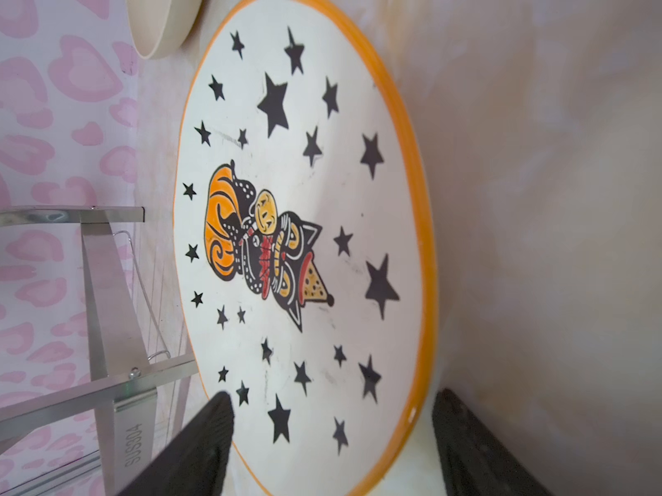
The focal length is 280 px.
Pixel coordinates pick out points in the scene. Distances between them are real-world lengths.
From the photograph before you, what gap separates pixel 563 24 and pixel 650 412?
0.087 metres

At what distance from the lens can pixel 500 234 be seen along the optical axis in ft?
0.263

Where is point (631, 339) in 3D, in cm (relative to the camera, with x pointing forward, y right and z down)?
(6.3, 6.8, 1.9)

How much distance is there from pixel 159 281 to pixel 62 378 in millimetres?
460

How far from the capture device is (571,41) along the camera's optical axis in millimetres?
67

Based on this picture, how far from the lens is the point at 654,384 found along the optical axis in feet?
0.199

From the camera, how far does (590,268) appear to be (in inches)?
2.64

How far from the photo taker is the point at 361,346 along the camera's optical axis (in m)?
0.103

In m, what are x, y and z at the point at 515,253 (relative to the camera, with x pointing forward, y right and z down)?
(0.078, 0.052, 0.002)

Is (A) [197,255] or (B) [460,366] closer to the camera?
(B) [460,366]

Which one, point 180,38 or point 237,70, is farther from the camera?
point 180,38

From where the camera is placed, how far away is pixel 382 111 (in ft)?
0.260

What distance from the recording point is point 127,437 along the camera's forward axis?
0.809 feet

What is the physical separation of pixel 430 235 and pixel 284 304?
0.096 metres

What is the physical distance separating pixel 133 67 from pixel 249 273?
0.418 metres

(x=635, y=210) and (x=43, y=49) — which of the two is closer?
(x=635, y=210)

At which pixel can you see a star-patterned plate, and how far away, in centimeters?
(302,215), 12.9 centimeters

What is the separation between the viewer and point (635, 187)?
61 mm
